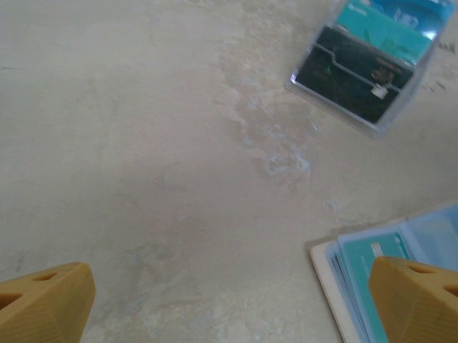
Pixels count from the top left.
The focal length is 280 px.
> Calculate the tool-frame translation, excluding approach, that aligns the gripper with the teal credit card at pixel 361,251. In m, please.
0.103 to the right and 0.079 down
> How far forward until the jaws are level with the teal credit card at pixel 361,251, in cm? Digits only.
9.6
